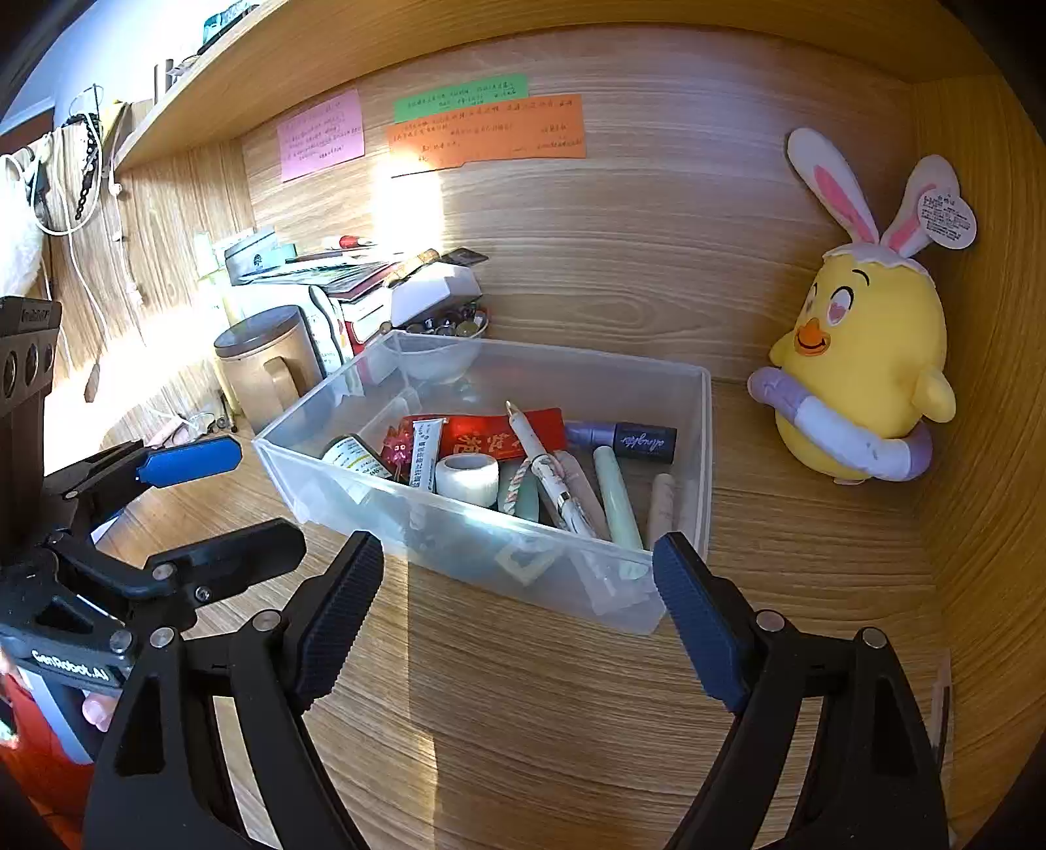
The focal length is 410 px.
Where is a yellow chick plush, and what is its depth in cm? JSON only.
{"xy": [855, 382], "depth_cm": 18.4}
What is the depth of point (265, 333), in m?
0.28
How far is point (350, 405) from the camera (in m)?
0.29
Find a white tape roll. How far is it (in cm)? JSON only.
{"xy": [463, 476], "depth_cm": 23.1}
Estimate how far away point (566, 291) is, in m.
0.38
